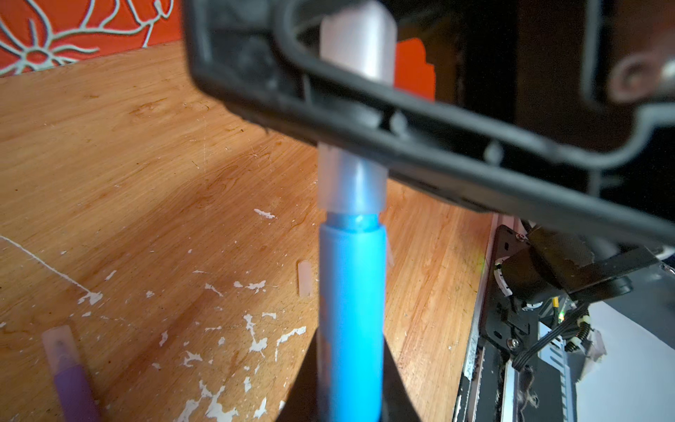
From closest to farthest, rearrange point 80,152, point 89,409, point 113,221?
point 89,409 → point 113,221 → point 80,152

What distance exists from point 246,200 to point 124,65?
13.71 inches

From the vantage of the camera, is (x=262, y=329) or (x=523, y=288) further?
(x=523, y=288)

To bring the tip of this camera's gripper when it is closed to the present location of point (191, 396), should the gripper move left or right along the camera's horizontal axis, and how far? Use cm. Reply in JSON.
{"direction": "left", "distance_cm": 12.8}

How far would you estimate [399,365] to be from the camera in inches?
9.94

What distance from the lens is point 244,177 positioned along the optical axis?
0.342 meters

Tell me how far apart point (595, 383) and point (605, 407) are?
0.072ft

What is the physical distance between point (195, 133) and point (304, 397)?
39.9 centimetres

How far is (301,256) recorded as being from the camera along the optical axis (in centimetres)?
29.4

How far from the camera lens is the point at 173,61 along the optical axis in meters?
0.455

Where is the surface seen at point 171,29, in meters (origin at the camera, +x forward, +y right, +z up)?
(0.507, -0.370, 0.347)

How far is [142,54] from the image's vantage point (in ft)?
1.451

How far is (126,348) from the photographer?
0.207 meters

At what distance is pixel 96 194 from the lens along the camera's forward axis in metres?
0.276

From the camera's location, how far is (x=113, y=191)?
0.927 feet

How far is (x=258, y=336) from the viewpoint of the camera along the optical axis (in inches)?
9.29

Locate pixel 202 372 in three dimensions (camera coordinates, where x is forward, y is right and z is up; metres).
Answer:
(0.211, -0.125, -0.142)

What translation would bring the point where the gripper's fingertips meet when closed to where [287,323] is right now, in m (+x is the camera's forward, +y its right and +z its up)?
(0.155, -0.058, -0.067)

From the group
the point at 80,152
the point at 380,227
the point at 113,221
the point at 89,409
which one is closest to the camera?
the point at 380,227

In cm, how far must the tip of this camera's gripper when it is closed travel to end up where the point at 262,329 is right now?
18.2

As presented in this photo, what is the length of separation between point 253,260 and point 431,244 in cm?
25.0

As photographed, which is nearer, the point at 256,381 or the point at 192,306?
the point at 256,381

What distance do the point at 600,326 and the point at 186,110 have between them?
70.6cm

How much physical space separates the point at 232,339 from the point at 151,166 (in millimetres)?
241

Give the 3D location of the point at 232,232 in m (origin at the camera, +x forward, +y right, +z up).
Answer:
(0.291, -0.137, -0.034)

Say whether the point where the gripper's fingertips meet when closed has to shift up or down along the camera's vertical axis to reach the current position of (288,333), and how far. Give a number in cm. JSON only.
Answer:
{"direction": "down", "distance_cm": 7.5}

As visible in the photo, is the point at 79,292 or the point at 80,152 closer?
the point at 79,292
